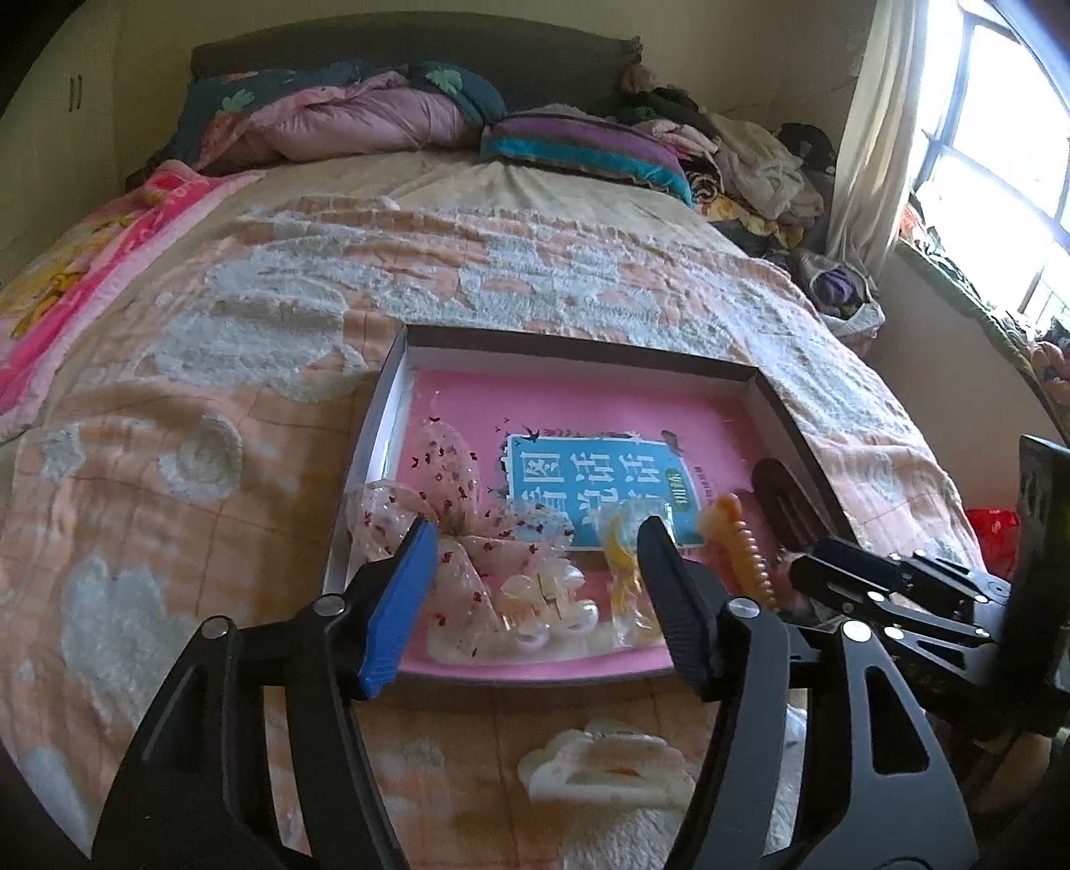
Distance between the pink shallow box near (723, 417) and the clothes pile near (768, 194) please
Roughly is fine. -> ~1.51 m
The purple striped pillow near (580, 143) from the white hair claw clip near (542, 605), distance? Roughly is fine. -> The distance is about 1.10 m.
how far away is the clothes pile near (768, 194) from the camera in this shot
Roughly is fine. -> 1.25 m, roughly.
